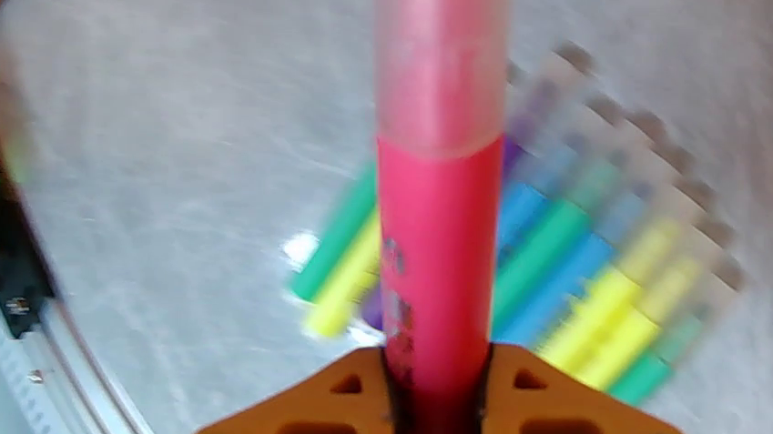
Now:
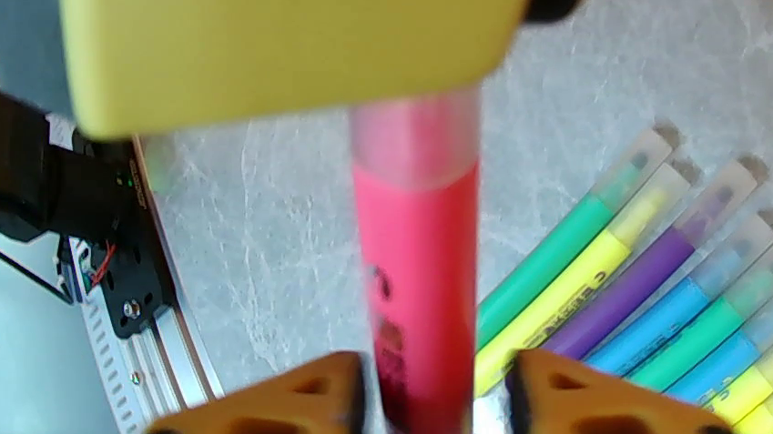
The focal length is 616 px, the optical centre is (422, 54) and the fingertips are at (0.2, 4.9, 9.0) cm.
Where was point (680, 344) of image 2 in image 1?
[526, 249]
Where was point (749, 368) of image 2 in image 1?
[606, 266]
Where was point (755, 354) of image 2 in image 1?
[610, 251]
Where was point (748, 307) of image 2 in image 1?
[593, 202]
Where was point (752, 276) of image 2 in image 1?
[591, 170]
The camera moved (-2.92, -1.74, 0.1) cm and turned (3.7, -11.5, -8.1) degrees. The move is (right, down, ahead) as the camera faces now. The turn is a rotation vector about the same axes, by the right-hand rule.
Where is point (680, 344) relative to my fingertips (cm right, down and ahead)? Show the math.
In image 1: (526, 249)
Lens distortion: too large to triangulate
Depth ≈ 19.4 cm
Right of the camera ≈ 9.6 cm
Down from the camera ≈ 10.8 cm
Offset = (right, down, depth) - fingertips = (9.6, 10.8, 19.4) - (0.2, 4.9, 9.0) = (9.4, 5.9, 10.4) cm
Would closing now pinch that exact spot? no
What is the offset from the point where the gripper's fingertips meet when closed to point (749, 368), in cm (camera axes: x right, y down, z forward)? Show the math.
In image 1: (606, 266)
Lens distortion: too large to triangulate
Depth ≈ 17.9 cm
Right of the camera ≈ 12.2 cm
Down from the camera ≈ 11.7 cm
Offset = (right, down, depth) - fingertips = (12.2, 11.7, 17.9) - (0.2, 4.9, 9.0) = (12.0, 6.8, 8.9) cm
Would closing now pinch that exact spot? no
